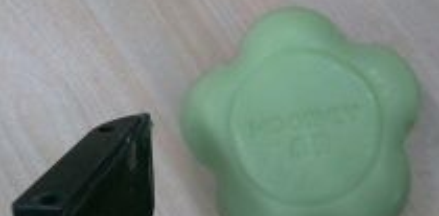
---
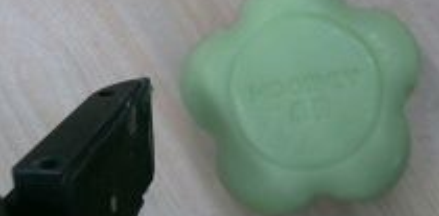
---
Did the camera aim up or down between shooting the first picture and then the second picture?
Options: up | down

down

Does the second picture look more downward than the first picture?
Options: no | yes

yes

